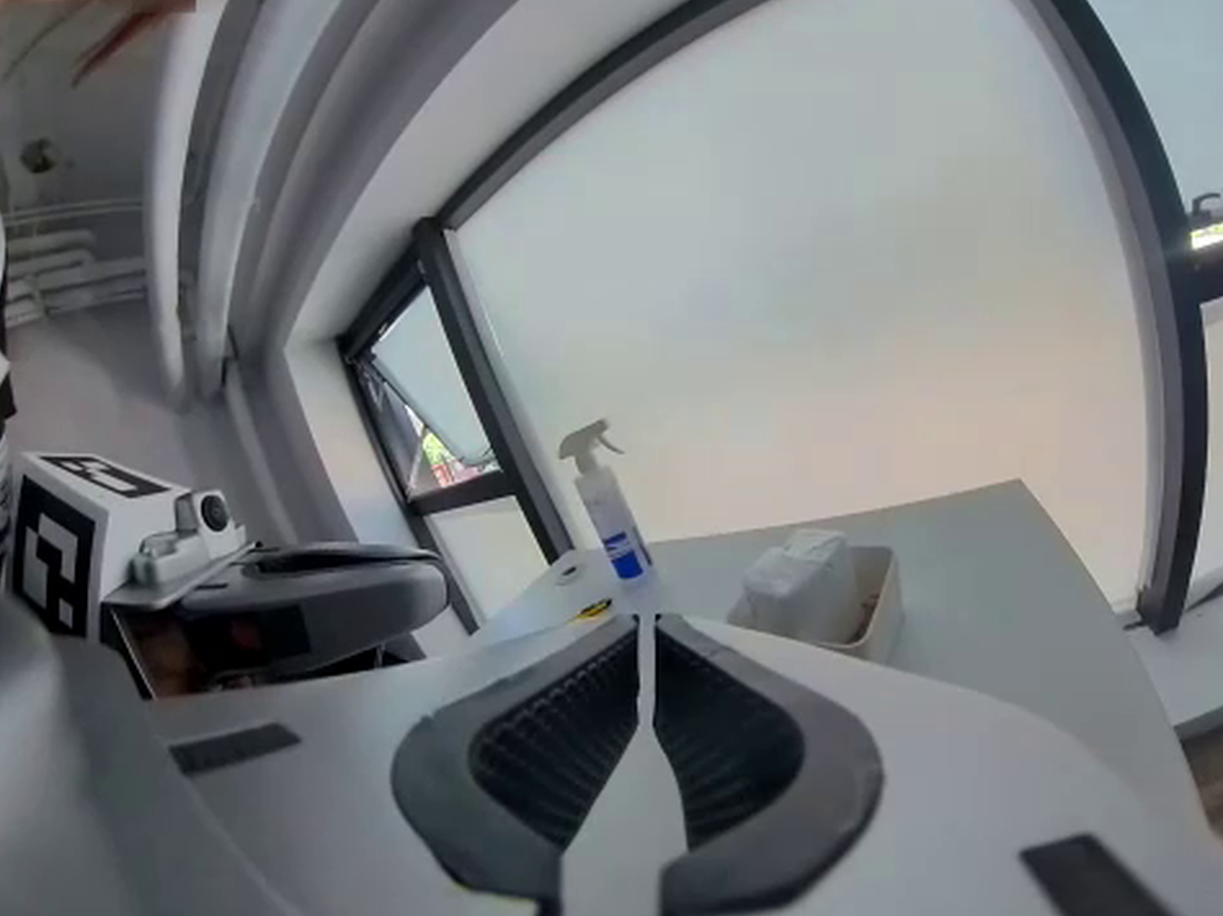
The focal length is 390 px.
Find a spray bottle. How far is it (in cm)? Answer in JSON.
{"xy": [599, 486], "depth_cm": 55.4}
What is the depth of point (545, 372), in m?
1.120
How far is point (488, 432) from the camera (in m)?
1.181
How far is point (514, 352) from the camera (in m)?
1.152
